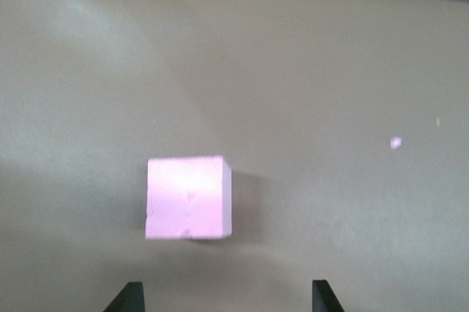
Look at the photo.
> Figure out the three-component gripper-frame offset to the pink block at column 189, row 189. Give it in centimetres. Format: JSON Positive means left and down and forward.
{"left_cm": 3.4, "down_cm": -4.2, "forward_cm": 7.2}
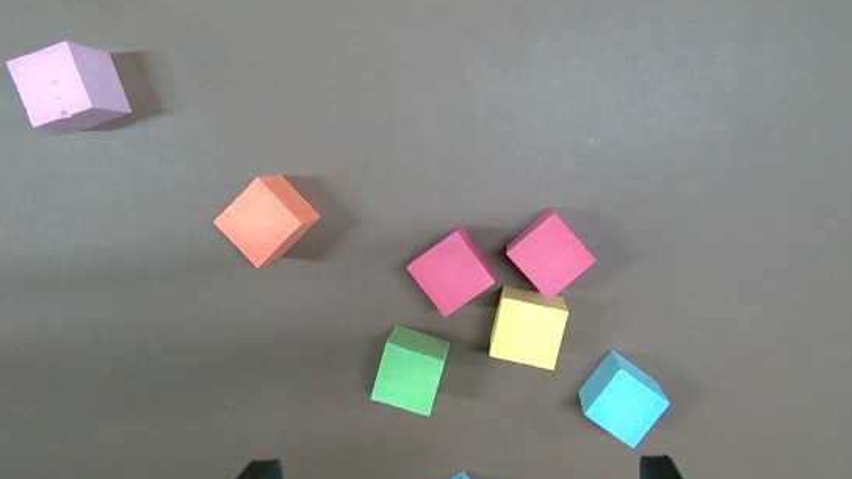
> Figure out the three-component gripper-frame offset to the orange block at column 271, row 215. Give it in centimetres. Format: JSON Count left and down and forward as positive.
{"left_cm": 19.7, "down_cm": -4.2, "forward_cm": 39.8}
